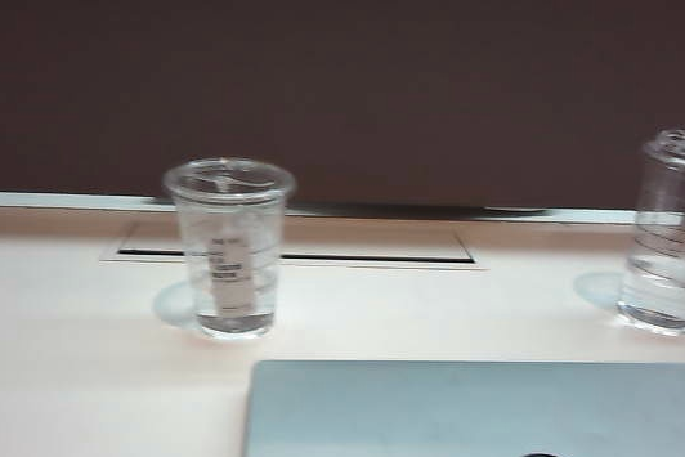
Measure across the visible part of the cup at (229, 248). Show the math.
True size: about 13.9 cm
Opposite edges: (229, 158), (229, 337)
Size in the image = 337 - 158 = 179 px
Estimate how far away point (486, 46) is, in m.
0.62
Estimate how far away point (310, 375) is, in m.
0.39
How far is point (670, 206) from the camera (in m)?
0.46
